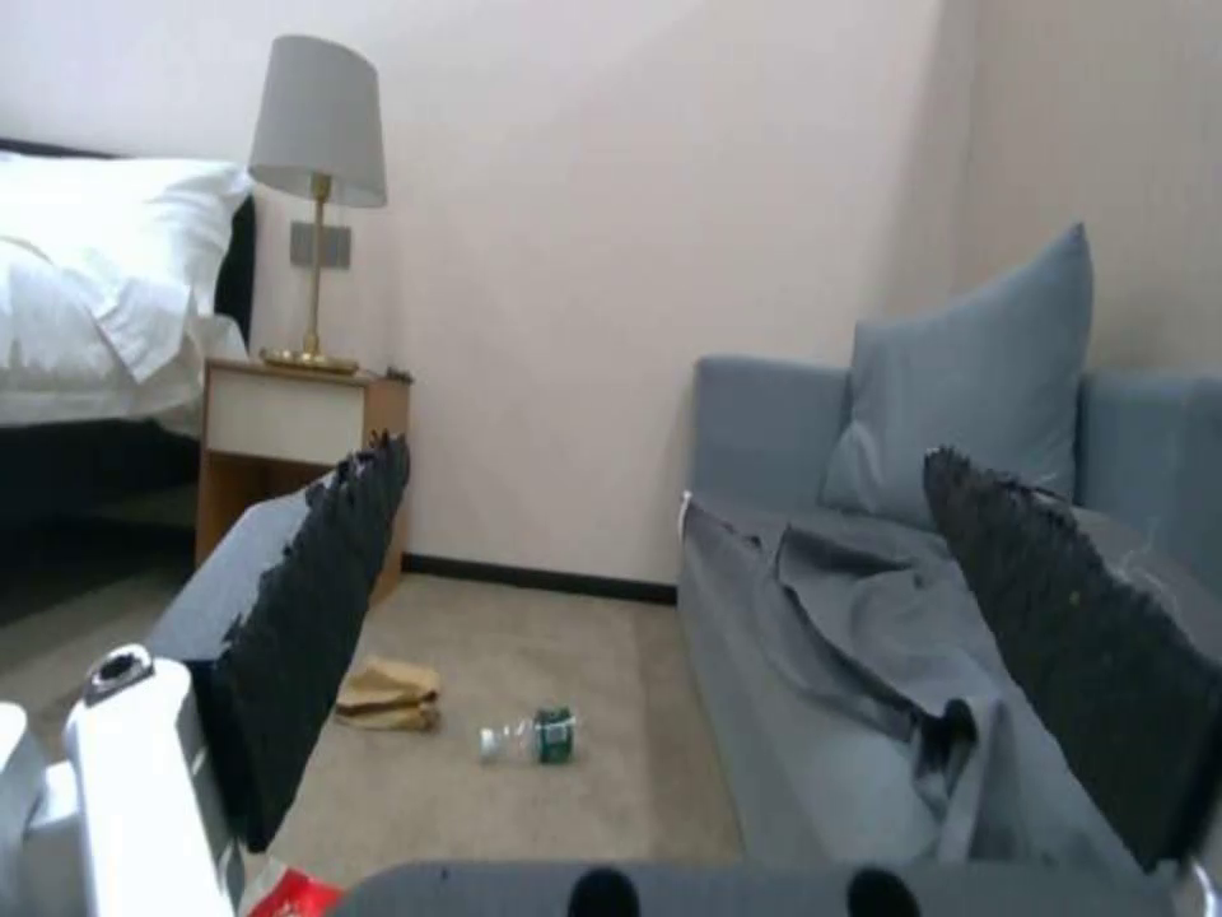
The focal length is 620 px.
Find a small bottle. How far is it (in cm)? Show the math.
Location: (541, 740)
Endpoints: (480, 735), (574, 735)
Size in pixels = 574 - 480 = 94 px
Actual size ≈ 15.4 cm
Distance = focal length · actual size / size in pixels = 620 · 15.4 / 94 = 101.6 cm
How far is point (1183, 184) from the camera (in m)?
1.070
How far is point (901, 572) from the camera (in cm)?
84.2
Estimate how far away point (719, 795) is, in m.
1.013
